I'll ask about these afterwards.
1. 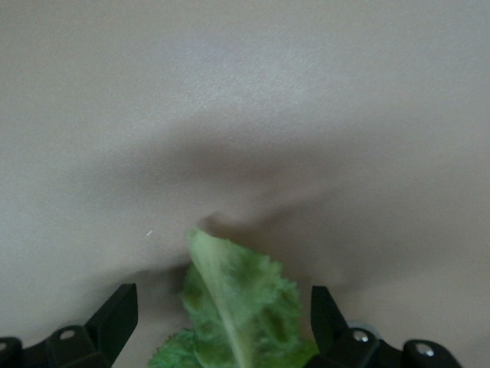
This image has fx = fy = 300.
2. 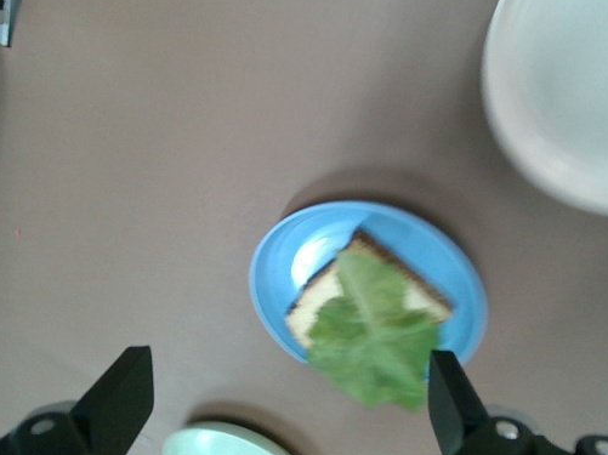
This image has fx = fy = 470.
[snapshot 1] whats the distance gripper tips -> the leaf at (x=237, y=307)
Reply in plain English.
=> Around 1.8 cm, I'd say.
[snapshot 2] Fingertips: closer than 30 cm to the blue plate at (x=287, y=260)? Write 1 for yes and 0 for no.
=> 1
